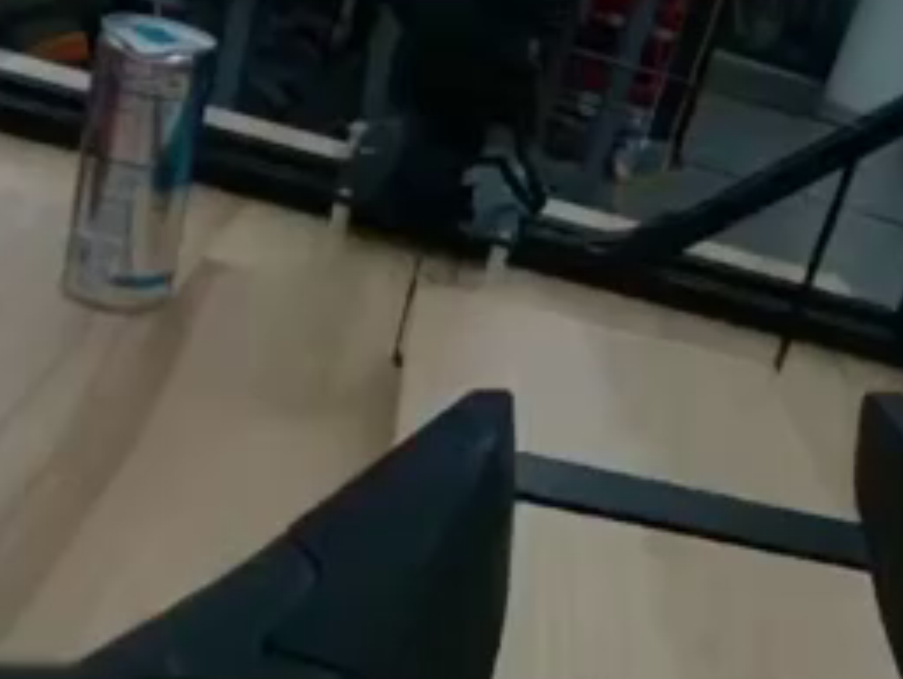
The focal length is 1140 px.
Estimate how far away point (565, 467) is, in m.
0.44
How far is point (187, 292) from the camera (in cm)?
59.7
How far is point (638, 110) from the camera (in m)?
3.65
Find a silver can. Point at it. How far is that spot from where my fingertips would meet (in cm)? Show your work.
Where the fingertips would meet: at (697, 450), depth ~ 11.0 cm
Silver can: at (152, 54), depth ~ 51.6 cm
Forward = object depth - fingertip depth = 51.6 - 11.0 = 40.6 cm
Right of the fingertips ~ -21.1 cm
Down from the fingertips ~ -10.9 cm
Total distance = sqrt(forward**2 + right**2 + down**2) = sqrt(40.6**2 + (-21.1)**2 + (-10.9)**2) = 47.0 cm
